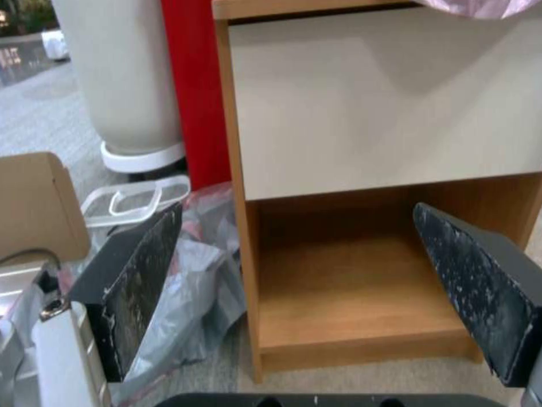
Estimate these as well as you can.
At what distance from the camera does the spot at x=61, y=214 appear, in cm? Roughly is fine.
70 cm.

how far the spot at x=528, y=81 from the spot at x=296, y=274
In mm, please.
401 mm.

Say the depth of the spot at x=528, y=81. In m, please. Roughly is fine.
0.30 m.

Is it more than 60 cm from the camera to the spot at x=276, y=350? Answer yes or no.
No.

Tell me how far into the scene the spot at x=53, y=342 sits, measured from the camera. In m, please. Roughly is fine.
0.06 m.

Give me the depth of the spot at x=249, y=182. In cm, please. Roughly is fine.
34 cm.

